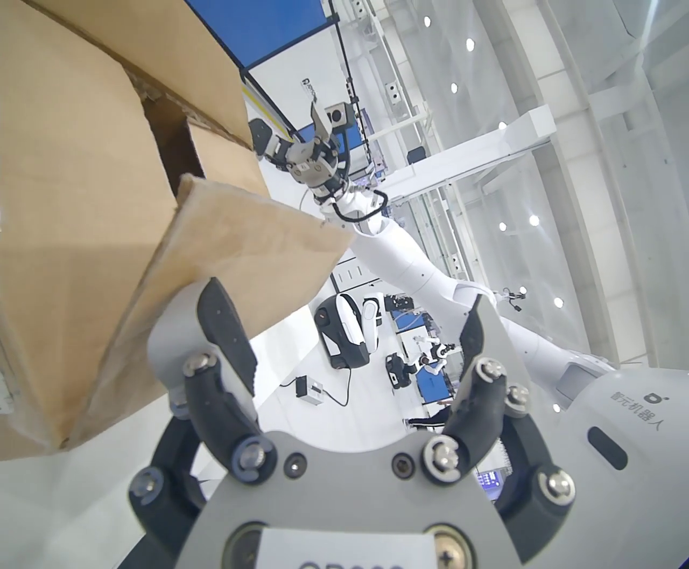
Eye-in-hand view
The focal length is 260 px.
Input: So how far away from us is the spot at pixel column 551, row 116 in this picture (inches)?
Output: 145.3 inches
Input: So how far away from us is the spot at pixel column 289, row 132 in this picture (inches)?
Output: 142.5 inches
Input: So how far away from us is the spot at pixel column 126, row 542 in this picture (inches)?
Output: 8.0 inches
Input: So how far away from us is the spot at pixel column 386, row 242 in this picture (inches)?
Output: 19.6 inches
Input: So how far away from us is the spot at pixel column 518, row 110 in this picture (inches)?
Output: 168.9 inches
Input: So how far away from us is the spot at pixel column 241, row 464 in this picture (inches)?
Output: 2.3 inches
